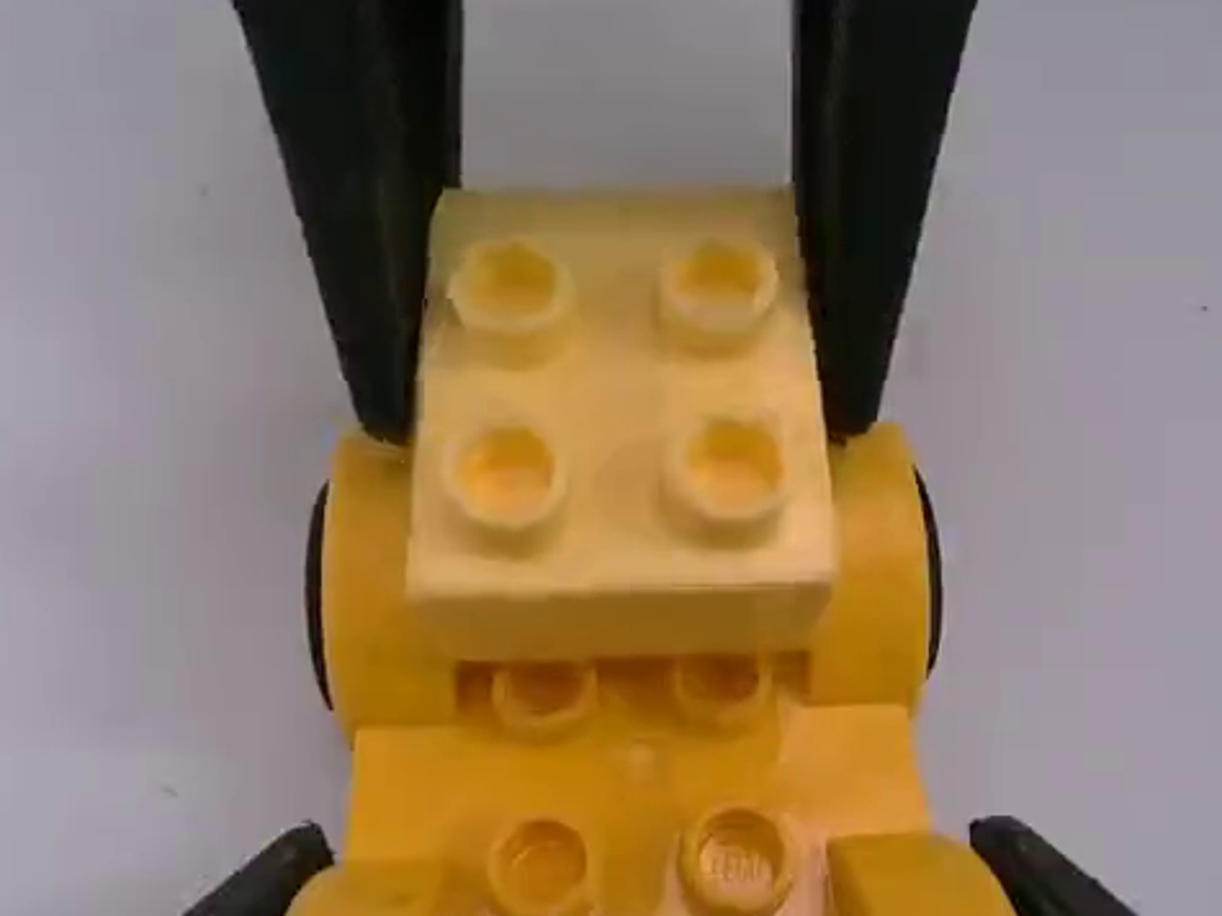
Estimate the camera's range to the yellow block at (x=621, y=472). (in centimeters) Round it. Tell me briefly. The camera sees the yellow block at (x=621, y=472) at a depth of 8 cm.
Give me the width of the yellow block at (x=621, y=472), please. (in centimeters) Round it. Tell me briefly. A gripper closing on the yellow block at (x=621, y=472) needs an opening of about 3 cm.
